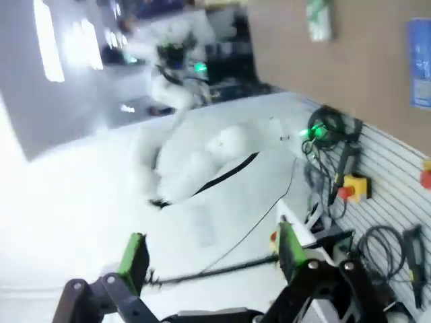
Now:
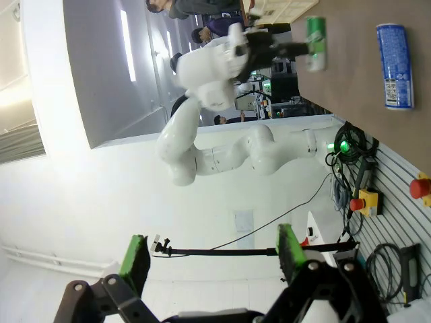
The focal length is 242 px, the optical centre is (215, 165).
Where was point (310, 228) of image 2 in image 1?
[283, 215]
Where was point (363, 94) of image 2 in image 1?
[364, 83]
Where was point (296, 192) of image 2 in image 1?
[250, 177]
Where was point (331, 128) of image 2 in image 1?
[301, 114]
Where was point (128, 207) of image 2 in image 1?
[78, 220]
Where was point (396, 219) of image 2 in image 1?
[389, 201]
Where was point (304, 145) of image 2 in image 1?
[275, 135]
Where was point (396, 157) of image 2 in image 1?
[386, 142]
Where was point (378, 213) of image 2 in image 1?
[367, 198]
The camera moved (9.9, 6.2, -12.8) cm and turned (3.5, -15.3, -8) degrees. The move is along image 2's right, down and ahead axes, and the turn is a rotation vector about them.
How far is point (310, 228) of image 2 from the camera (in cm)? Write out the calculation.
Match in image 1: (283, 215)
Lens distortion: too large to triangulate
Depth: about 116.4 cm
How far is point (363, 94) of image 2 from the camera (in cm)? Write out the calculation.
Match in image 1: (364, 83)
Lens distortion: too large to triangulate
Depth: about 45.8 cm
